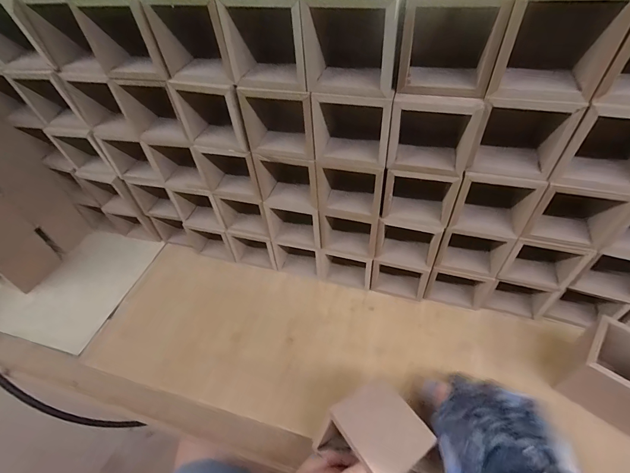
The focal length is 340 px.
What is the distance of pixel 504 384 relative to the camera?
330 millimetres

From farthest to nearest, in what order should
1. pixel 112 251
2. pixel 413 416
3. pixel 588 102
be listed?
pixel 112 251 → pixel 413 416 → pixel 588 102

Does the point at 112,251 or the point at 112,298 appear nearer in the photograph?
the point at 112,298

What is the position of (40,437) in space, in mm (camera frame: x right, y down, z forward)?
(-436, 319, 534)

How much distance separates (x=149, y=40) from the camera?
26.2cm

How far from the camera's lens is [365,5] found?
205 millimetres

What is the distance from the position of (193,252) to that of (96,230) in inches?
6.58

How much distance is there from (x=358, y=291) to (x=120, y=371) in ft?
0.923

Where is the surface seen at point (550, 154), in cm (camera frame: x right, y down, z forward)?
(17.2, -6.0, 24.7)

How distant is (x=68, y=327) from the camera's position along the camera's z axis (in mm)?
397

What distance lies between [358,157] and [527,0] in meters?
0.141

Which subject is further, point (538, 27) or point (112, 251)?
point (112, 251)

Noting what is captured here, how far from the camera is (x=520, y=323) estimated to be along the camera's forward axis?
14.66 inches

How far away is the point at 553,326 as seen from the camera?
0.364 m

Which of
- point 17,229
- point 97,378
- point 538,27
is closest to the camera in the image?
point 538,27

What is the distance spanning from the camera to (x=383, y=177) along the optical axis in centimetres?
29.3

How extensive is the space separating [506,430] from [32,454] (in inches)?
26.49

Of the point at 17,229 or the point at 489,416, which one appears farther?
the point at 17,229

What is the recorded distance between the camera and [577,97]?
21.7 cm

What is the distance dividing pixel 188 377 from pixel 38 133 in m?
0.333

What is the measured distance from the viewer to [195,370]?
359 mm

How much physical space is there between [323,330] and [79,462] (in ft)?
1.570

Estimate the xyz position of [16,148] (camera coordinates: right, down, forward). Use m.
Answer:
(-0.357, -0.105, 0.403)
